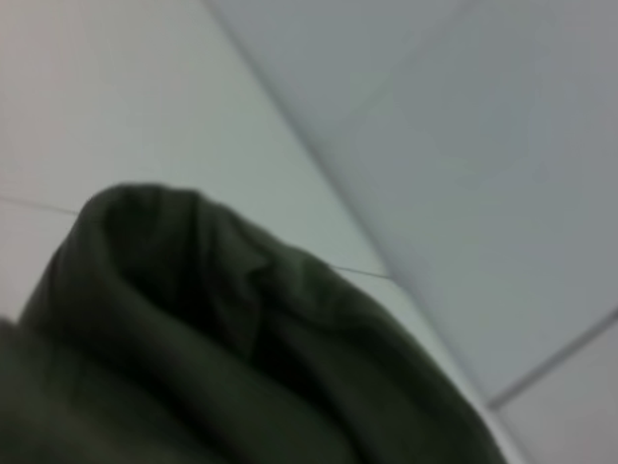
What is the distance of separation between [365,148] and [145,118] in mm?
372

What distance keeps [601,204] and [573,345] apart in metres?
0.146

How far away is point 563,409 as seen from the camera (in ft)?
2.737

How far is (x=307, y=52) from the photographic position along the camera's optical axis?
1.065 metres

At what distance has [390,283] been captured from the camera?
875 mm

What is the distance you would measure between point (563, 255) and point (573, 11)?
26.4cm

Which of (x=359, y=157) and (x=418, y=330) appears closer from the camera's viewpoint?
(x=418, y=330)

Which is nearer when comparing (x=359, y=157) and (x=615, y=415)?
(x=615, y=415)

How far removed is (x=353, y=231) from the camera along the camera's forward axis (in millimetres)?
903

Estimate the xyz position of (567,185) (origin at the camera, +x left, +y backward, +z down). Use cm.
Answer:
(-27.0, -86.2, -4.9)

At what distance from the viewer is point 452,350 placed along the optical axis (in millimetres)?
868

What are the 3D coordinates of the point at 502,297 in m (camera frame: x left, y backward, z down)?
(-0.207, -0.883, 0.070)

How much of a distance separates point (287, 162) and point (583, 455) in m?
0.426

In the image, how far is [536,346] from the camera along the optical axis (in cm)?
85.6

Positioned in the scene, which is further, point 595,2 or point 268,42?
point 268,42

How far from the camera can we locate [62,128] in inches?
22.49

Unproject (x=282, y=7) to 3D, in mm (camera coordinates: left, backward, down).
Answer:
(36, -1096, -302)

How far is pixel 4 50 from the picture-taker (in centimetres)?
58.9

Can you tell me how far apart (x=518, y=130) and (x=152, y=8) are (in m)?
0.430

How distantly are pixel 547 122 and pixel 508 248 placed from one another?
14.1 centimetres

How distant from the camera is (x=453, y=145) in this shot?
93.8 cm
